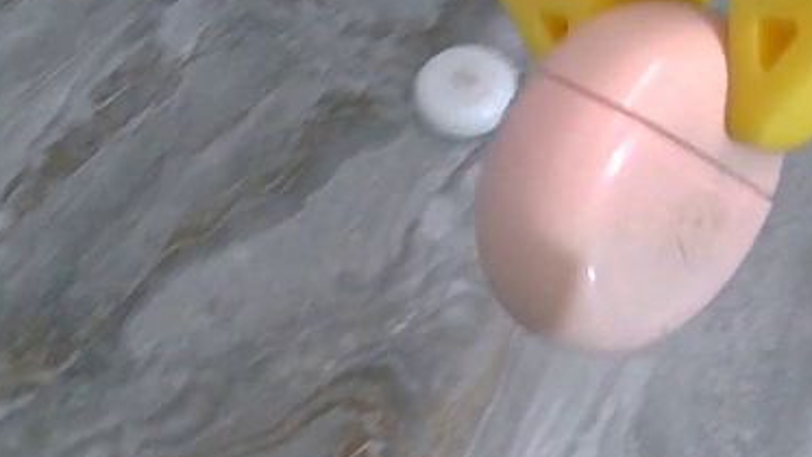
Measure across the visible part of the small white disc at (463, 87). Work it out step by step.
Real size ≈ 4.9 cm
Edge pixels: (437, 133), (486, 49)
Size in the image = √((486 - 437)² + (133 - 49)²) = 97 px
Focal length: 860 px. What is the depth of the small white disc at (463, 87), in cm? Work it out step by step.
Depth = focal length × real size / size in the image = 860 × 4.9 / 97 = 43.4 cm
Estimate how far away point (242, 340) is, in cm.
37.6
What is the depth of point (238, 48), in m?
0.464
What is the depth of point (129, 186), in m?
0.427
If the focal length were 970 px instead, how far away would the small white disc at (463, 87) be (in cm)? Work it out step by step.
Depth = focal length × real size / size in the image = 970 × 4.9 / 97 = 49.0 cm
